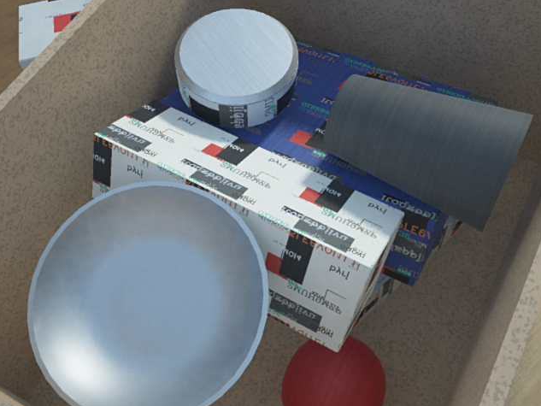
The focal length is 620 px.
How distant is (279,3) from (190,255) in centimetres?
28.1

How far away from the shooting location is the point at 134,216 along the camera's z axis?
1.241 ft

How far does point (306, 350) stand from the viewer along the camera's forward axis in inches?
16.34

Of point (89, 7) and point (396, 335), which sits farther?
point (396, 335)

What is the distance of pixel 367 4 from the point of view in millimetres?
504

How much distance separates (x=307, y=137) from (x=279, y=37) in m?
0.07

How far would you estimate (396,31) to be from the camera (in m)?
0.51

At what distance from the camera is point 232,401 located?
0.46m

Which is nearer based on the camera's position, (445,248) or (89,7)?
(89,7)

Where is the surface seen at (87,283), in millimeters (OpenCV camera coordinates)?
(-111, 49, 375)

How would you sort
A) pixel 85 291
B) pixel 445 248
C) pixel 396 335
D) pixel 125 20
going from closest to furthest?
pixel 85 291 → pixel 125 20 → pixel 396 335 → pixel 445 248

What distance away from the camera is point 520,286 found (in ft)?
0.91

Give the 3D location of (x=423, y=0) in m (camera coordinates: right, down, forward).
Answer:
(0.117, -0.155, 0.472)

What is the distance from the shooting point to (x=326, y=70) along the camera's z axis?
0.50 m

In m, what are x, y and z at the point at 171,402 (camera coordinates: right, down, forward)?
(-0.054, 0.109, 0.338)

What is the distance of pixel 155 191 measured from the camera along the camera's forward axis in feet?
1.21

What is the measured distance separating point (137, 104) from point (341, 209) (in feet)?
0.60

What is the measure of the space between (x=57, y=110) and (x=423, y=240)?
0.797 feet

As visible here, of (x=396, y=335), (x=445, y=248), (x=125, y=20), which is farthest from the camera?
(x=445, y=248)

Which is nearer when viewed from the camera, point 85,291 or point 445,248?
point 85,291

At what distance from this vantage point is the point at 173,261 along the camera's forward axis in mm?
378

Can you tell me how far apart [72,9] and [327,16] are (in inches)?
8.36

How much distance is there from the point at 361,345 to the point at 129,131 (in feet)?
0.69
